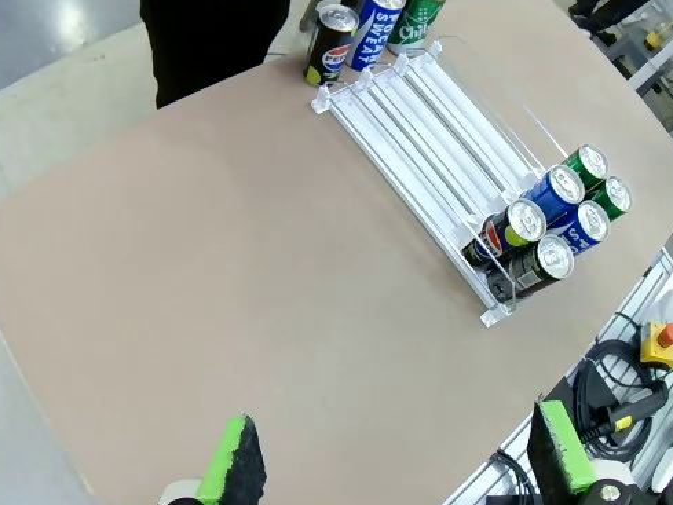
Query: Compute the norm of the vector from pixel (622, 95) to the red-topped yellow button box at (664, 337). Roughly is fine. Write numbers in words.
Result: fifty-one centimetres
Query: So how far away from us is the beige worktop at (194, 291) in this picture? Roughly is fine. Write numbers in words.
Result: fifty-three centimetres
Query: Compare the red-topped yellow button box at (664, 337) with pixel (622, 95): which one is closer to the camera?
Result: the red-topped yellow button box at (664, 337)
Query: In three-dimensional space, how far apart are pixel (258, 109) and the beige worktop at (194, 291)? Roughly is fine. Write numbers in words.
Result: twenty-six centimetres
Query: What is the direct line distance between pixel (321, 385) and pixel (44, 131)? Roughly is fine. Write numbers in words.
Result: one hundred forty-seven centimetres
Query: Pixel (394, 72) or pixel (321, 385): which one is nearer the camera?
Result: pixel (321, 385)
Query: Camera distance of pixel (485, 128)? Roughly is fine. Write numbers in words.
Result: seventy-two centimetres
Query: camera to pixel (44, 131) distance pls
Roughly is fine. Write numbers in words.
Result: one hundred forty-seven centimetres
